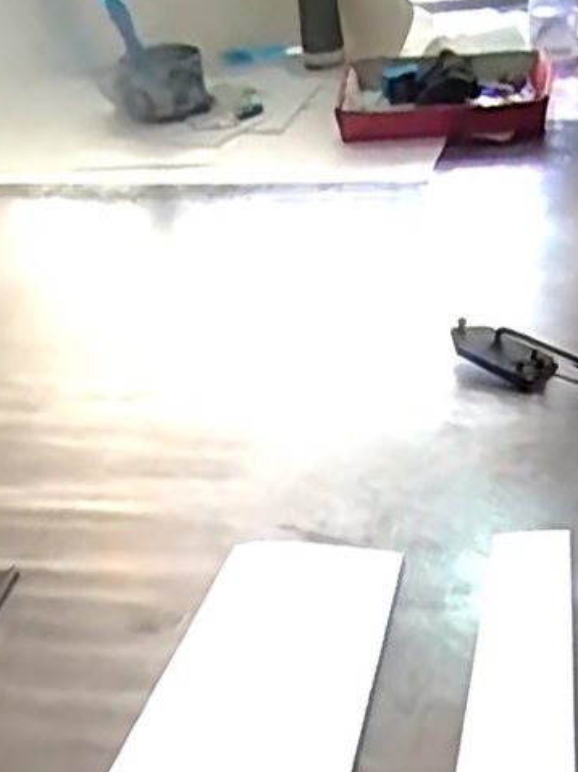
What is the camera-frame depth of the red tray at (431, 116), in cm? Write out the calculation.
Edge pixels: (335, 106), (550, 94)
True span parallel to the image plane ~ 32.4 cm
Span in pixels = sqrt((550 - 335)**2 + (106 - 94)**2) = 215 px
Focal length ~ 1060 px
Distance from the camera = focal length * true span / span in pixels = 1060 * 32.4 / 215 = 159.7 cm
